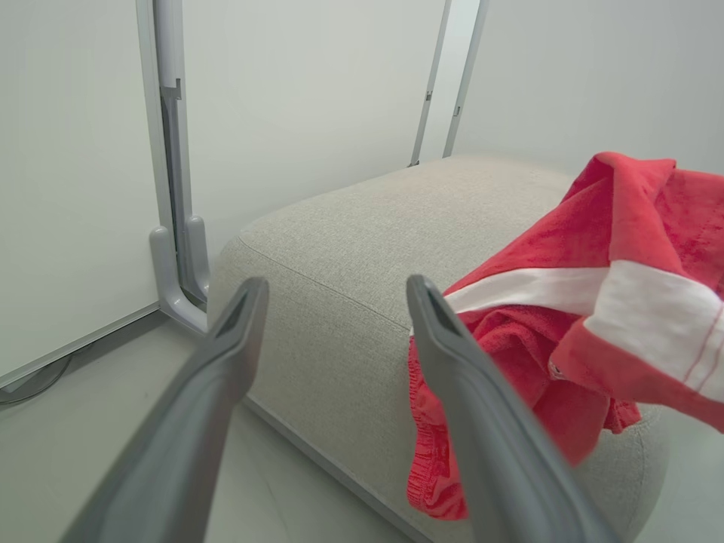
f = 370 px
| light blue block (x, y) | Light blue block not visible. |
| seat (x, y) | (349, 264) |
